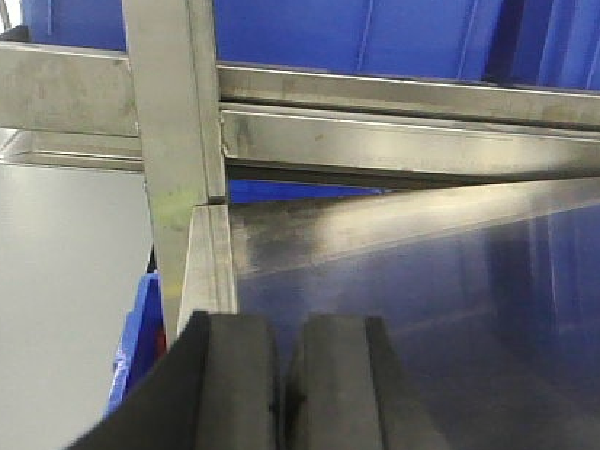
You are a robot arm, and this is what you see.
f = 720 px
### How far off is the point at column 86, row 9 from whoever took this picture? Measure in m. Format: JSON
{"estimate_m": 0.619}

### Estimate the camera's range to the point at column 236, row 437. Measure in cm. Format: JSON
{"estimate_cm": 8.3}

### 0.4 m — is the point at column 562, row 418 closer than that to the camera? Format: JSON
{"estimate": true}

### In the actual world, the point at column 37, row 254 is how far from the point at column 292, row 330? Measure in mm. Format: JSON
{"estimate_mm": 1842}

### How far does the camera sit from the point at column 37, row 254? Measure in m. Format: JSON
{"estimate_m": 2.065}

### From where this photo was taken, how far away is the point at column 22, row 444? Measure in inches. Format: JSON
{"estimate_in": 52.6}

